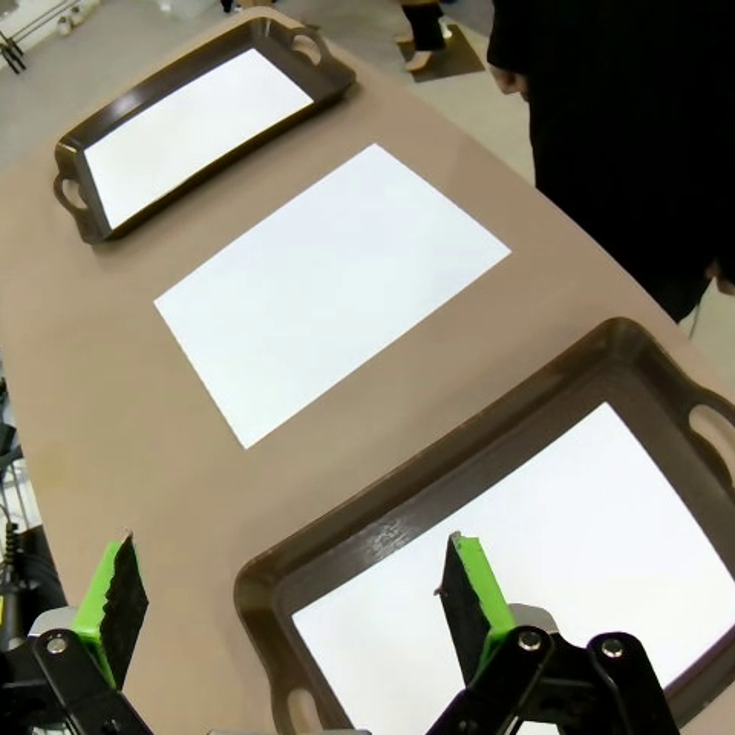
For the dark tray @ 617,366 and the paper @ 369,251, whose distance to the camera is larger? The paper
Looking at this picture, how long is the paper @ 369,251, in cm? 30.2 cm
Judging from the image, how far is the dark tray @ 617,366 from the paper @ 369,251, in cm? 25.3 cm
